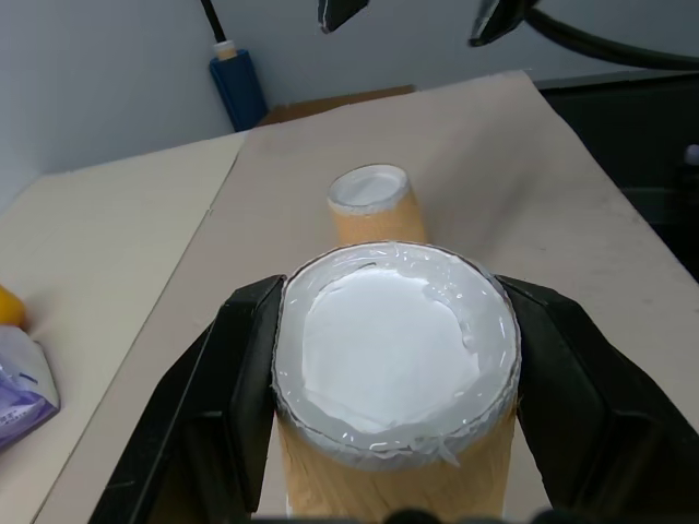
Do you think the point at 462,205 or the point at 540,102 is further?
the point at 540,102

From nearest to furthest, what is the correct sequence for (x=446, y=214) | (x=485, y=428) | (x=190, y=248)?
(x=485, y=428) → (x=446, y=214) → (x=190, y=248)

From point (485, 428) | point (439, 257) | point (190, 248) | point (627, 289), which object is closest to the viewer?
point (485, 428)

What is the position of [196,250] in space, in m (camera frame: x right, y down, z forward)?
(-0.149, -0.016, 0.420)

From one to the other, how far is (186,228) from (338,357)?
41.8 centimetres

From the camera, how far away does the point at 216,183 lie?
0.53m

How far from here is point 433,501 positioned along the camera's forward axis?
0.07 metres

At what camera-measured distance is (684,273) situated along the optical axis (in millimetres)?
257

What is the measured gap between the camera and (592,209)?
32.1cm

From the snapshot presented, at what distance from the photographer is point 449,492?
0.07 m

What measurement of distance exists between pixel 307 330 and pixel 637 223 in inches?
11.92

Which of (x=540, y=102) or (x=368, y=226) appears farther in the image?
(x=540, y=102)

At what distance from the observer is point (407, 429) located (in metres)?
0.07

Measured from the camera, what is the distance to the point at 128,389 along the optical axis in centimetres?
29.8

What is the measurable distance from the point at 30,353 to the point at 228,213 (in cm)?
21.8

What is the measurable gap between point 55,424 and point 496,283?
0.32 meters

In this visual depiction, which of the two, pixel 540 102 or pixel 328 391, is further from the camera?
pixel 540 102

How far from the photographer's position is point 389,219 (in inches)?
10.29

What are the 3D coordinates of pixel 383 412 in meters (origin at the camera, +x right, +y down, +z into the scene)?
(0.006, 0.024, 0.072)

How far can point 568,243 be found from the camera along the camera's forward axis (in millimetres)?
300

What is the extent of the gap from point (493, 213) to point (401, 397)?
30.0cm

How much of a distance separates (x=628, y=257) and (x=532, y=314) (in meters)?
0.25

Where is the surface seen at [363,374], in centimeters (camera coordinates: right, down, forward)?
(0.3, 2.0, 7.9)
